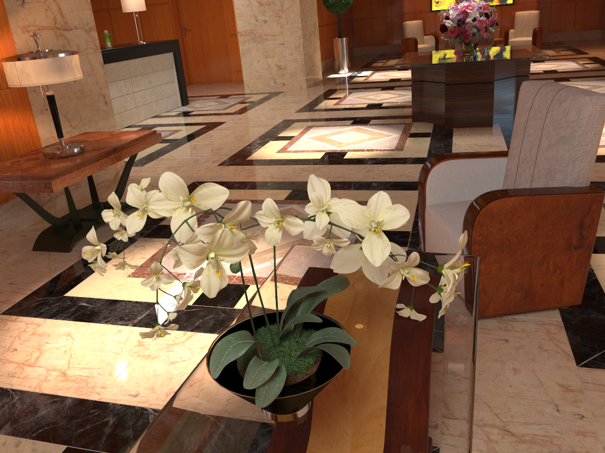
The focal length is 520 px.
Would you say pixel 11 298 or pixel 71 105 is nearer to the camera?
pixel 11 298

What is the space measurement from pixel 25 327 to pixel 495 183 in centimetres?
254

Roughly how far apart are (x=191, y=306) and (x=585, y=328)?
72.8 inches

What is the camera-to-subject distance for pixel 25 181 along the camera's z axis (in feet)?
10.3

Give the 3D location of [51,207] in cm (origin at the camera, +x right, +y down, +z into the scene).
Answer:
(-207, 2, 433)

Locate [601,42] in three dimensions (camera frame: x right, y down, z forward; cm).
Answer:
(772, -422, 1353)

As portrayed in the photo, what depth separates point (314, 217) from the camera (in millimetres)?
1035

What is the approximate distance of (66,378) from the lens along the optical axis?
7.32 ft

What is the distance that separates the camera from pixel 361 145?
18.3ft

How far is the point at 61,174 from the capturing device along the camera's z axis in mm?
3195

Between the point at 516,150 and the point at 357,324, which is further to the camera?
the point at 516,150

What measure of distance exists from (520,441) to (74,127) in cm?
420

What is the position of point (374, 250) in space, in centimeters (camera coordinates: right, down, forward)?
(13, 8, 92)

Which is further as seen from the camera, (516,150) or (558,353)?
(516,150)

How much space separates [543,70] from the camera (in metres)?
9.70

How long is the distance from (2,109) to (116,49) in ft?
13.3

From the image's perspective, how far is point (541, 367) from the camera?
203cm

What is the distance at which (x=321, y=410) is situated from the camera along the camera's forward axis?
1.23 metres

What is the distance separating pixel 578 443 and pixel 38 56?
3.34m

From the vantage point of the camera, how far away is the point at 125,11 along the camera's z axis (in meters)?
8.47

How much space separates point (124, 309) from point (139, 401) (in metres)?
0.79

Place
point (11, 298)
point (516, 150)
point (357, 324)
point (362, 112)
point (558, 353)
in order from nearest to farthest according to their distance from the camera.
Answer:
1. point (357, 324)
2. point (558, 353)
3. point (516, 150)
4. point (11, 298)
5. point (362, 112)

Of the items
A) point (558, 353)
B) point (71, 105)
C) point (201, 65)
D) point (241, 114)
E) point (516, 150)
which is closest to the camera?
point (558, 353)
